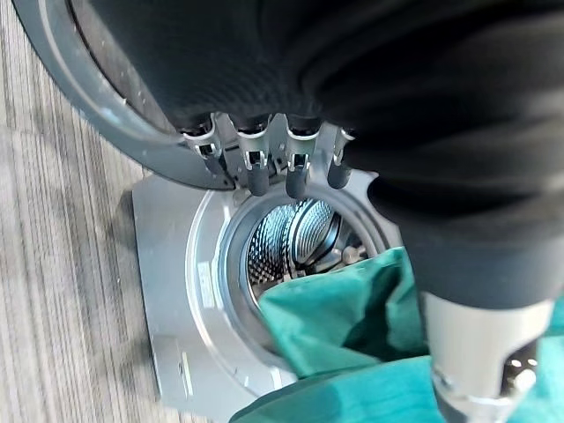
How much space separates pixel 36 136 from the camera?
1.740ft

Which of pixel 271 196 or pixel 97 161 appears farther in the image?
pixel 97 161

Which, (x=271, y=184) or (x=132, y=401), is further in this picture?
(x=132, y=401)

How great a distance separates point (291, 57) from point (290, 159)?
9.5cm

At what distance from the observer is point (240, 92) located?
7.6 cm

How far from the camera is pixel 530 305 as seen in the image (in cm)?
6.8

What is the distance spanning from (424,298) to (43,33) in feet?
1.57

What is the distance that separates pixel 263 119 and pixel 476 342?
107 millimetres

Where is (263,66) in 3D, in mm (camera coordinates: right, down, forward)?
(-6, -39, 66)

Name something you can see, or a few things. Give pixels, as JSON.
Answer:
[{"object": "ribbed steel drum", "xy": [296, 241]}]

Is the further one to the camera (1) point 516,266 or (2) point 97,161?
(2) point 97,161

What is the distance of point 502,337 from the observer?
75 mm

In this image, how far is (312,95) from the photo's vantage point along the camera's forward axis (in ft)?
0.23

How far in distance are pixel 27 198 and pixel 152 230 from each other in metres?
0.22

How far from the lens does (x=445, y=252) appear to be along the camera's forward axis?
0.219 feet

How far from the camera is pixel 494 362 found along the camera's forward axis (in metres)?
0.08

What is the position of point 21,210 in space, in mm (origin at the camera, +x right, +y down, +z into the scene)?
(-483, -34, 495)

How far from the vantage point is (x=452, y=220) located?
0.06m
